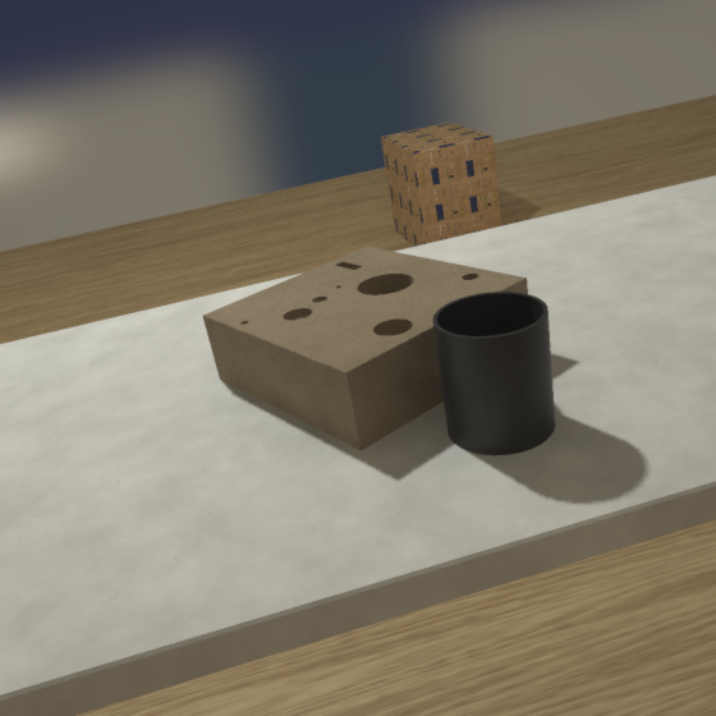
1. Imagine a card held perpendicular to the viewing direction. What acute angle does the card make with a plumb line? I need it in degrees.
Roughly 25 degrees
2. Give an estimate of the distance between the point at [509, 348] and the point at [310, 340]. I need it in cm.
Roughly 17.4 centimeters
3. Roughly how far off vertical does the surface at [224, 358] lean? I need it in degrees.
Roughly 0 degrees
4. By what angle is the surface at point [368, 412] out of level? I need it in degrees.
Roughly 90 degrees
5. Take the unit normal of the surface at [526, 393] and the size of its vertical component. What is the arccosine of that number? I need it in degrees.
Roughly 90 degrees
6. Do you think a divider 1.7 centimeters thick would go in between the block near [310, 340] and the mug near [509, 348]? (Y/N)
N
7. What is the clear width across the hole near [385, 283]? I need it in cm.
Roughly 5.2 centimeters
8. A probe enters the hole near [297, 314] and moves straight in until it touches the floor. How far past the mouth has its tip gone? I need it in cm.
Roughly 0.7 centimeters
